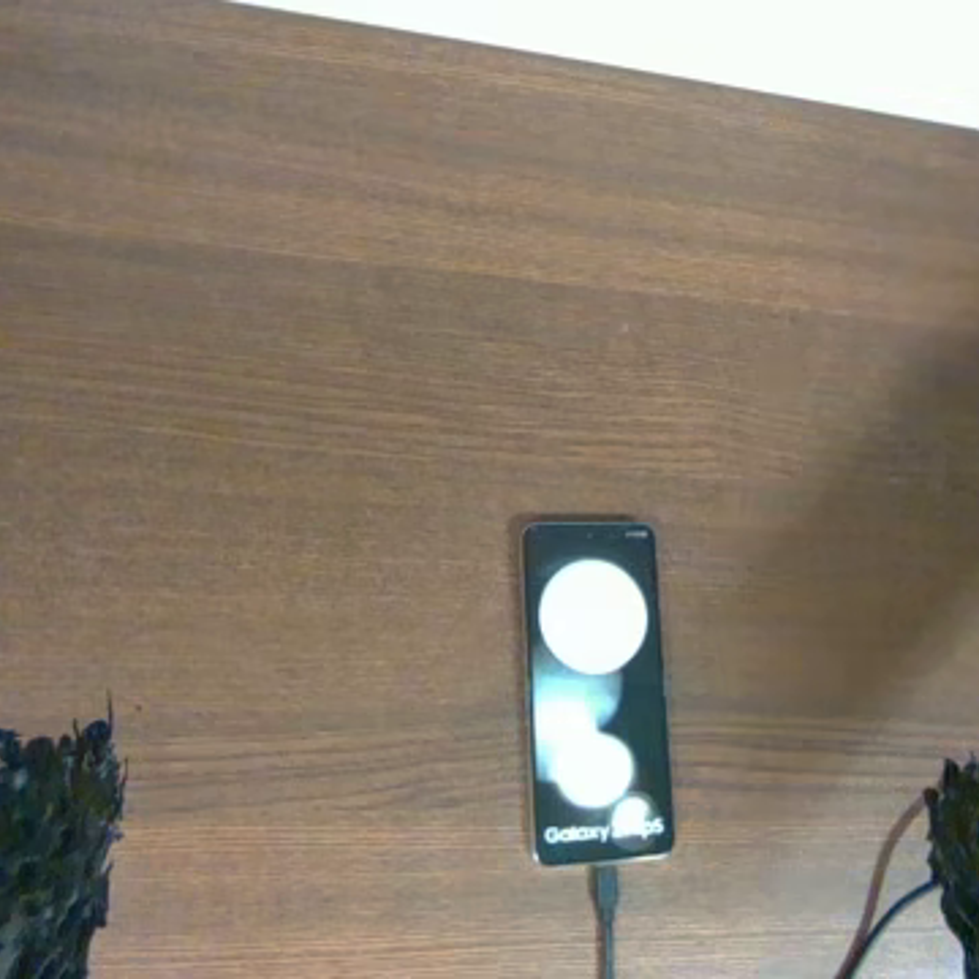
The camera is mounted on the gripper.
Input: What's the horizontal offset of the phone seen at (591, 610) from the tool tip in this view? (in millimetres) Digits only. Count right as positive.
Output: 25
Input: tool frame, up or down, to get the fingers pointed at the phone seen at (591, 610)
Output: down
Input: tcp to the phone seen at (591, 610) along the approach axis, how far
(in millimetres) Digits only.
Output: 306
